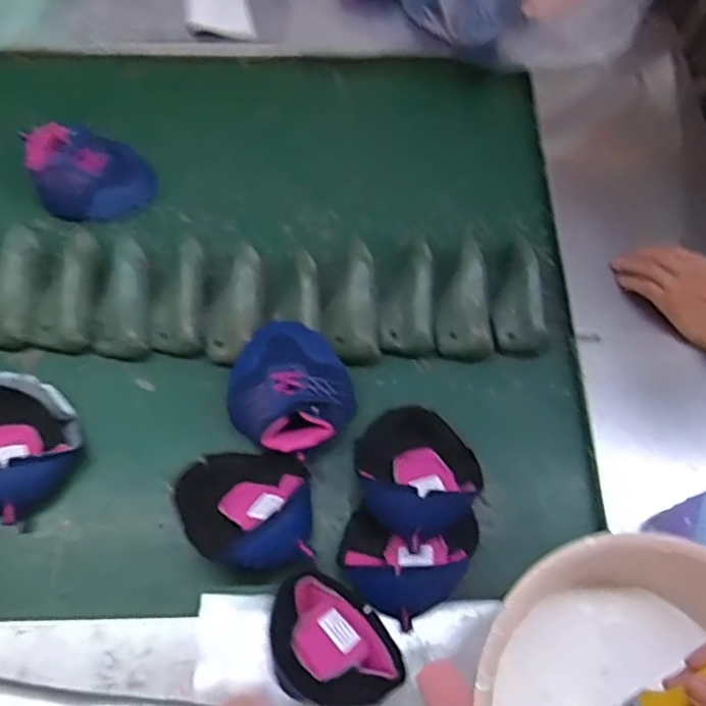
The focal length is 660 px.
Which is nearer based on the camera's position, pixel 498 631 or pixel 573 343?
pixel 498 631

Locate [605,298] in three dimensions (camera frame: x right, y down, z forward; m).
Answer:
(0.318, -0.069, 0.830)

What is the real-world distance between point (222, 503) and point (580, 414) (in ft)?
1.42

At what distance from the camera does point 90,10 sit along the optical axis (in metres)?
1.03

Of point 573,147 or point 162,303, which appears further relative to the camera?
point 573,147

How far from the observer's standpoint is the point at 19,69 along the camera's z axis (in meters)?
1.04

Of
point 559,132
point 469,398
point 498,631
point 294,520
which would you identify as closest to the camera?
point 498,631

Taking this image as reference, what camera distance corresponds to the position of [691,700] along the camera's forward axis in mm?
432

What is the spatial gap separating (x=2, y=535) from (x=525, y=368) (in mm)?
618

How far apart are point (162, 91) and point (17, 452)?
24.63 inches

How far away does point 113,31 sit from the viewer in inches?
39.95

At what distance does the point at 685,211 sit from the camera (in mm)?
902

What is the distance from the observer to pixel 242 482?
2.401 ft

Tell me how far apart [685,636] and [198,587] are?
19.03 inches

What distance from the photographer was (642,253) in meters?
0.82

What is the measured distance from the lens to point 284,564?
0.68 m

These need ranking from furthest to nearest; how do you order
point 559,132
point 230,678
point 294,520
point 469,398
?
point 559,132 > point 469,398 > point 294,520 > point 230,678

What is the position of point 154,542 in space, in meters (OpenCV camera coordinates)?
(-0.211, 0.201, 0.700)

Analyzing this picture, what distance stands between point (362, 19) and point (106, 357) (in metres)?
0.70

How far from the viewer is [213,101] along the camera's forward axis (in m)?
1.04

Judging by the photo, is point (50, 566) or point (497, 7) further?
point (497, 7)

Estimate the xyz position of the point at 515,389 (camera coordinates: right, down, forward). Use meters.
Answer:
(0.196, 0.044, 0.796)

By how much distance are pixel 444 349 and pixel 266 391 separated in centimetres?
22.6
